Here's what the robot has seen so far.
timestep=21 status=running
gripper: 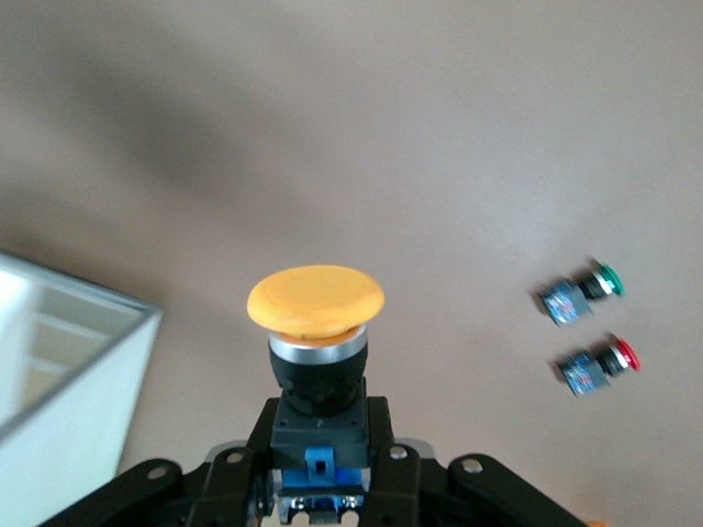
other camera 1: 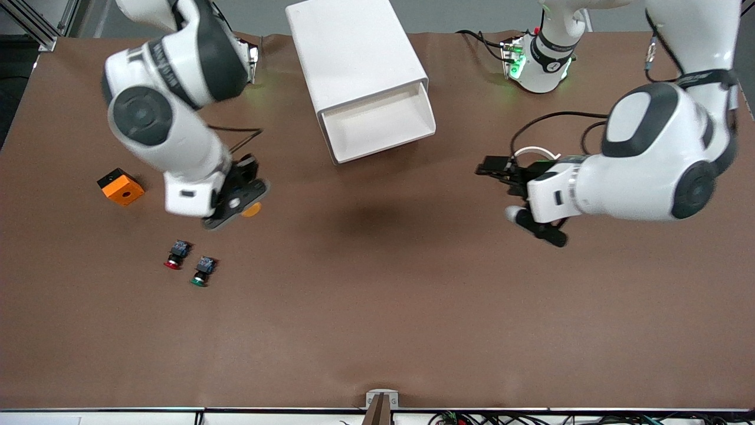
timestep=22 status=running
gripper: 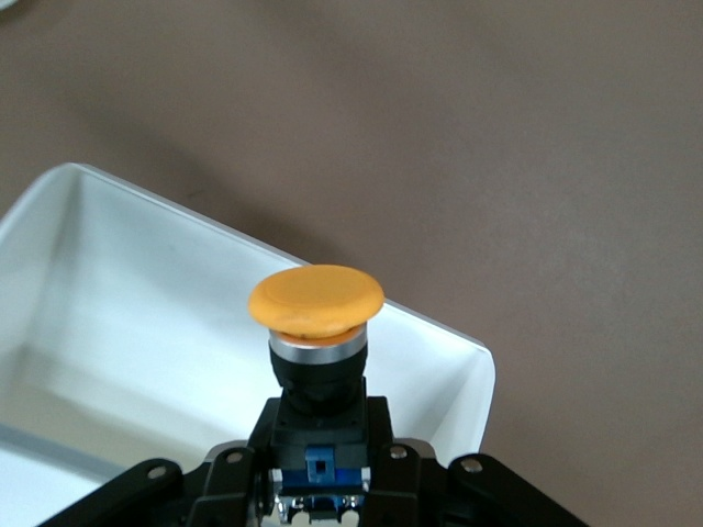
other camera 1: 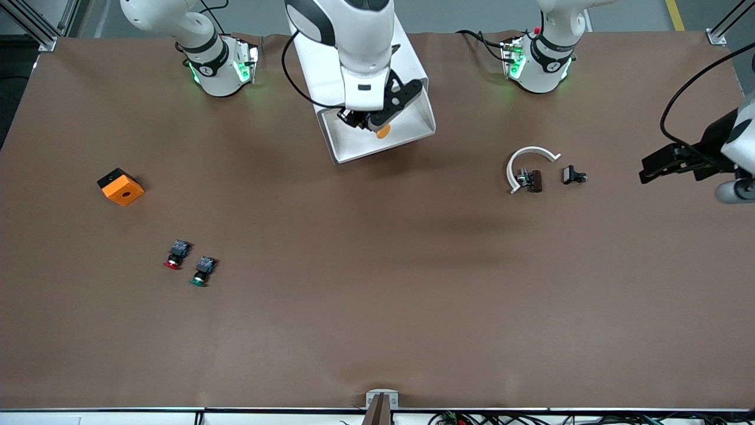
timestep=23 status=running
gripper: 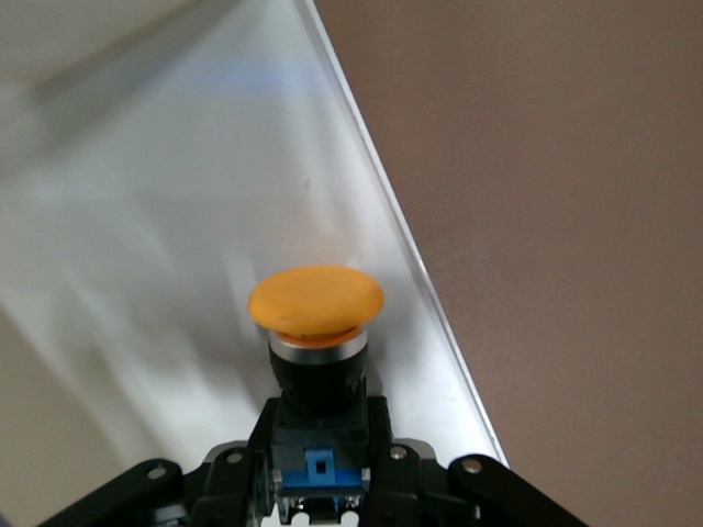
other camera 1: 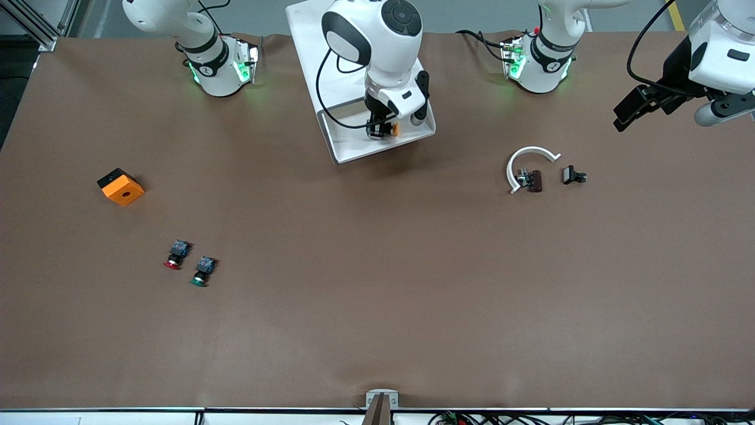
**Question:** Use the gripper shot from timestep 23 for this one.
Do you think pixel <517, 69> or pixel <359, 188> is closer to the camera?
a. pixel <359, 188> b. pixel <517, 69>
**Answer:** a

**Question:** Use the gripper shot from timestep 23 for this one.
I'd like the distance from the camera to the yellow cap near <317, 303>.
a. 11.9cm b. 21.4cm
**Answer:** a

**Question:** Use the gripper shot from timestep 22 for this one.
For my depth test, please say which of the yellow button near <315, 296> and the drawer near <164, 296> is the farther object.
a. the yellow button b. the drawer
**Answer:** b

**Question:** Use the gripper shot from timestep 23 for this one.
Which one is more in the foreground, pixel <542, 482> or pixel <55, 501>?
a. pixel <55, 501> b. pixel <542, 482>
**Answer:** a

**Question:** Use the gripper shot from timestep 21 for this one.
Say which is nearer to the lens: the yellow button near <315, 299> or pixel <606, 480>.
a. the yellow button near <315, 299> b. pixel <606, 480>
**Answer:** a

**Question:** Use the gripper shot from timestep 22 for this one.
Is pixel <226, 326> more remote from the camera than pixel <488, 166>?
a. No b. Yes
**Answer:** a

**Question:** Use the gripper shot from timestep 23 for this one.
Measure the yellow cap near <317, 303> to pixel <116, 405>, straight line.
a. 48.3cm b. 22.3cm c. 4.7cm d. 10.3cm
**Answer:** d

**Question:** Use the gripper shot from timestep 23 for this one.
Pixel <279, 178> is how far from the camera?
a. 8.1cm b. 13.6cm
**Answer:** b

